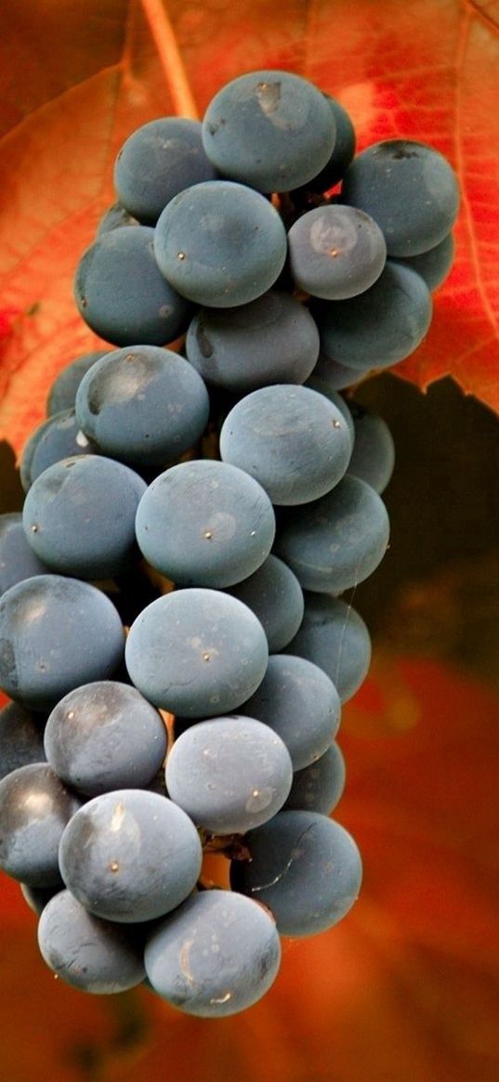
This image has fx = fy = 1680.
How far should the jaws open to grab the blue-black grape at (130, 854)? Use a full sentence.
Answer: The breadth of the blue-black grape at (130, 854) is about 1.5 cm.
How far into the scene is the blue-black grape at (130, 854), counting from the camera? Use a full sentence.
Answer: The camera is separated from the blue-black grape at (130, 854) by 17.8 cm.
